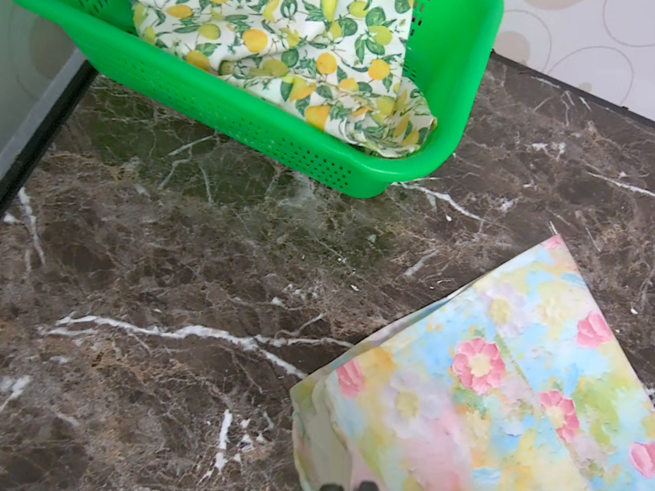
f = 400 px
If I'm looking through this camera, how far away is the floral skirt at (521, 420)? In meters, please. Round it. 0.32
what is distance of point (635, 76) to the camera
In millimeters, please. 492
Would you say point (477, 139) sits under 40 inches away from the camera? yes
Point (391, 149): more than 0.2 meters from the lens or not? yes
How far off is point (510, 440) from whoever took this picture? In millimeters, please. 310
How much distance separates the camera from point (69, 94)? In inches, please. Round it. 17
